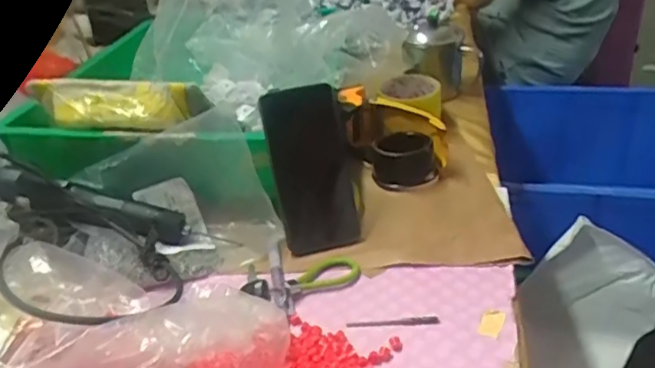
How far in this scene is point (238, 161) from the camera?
66.3 cm

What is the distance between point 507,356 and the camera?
1.608 ft

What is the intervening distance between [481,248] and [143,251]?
13.40 inches

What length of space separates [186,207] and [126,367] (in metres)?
0.310

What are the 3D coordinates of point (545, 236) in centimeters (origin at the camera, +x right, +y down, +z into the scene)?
(40.4, 9.7, 112.4)

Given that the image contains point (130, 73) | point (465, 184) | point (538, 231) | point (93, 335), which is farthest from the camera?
point (538, 231)

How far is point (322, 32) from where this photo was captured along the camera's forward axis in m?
0.845

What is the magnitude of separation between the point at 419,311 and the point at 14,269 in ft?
1.142

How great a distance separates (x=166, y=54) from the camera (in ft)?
3.046

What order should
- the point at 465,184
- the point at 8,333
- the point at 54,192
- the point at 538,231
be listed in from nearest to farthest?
1. the point at 8,333
2. the point at 54,192
3. the point at 465,184
4. the point at 538,231

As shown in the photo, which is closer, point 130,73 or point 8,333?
point 8,333

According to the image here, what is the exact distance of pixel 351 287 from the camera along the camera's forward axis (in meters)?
0.589

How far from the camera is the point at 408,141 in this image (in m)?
0.818

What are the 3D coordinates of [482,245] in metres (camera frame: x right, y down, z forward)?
(0.158, 0.063, 0.619)

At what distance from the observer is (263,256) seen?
0.644m

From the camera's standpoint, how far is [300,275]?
0.622 meters

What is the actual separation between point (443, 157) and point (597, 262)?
0.337m

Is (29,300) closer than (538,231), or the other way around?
(29,300)

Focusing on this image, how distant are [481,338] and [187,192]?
1.210ft

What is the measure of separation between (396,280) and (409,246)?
0.097 metres

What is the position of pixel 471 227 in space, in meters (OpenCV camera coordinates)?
(0.154, 0.047, 0.652)

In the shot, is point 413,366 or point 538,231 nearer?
point 413,366

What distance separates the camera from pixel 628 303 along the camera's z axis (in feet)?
3.058
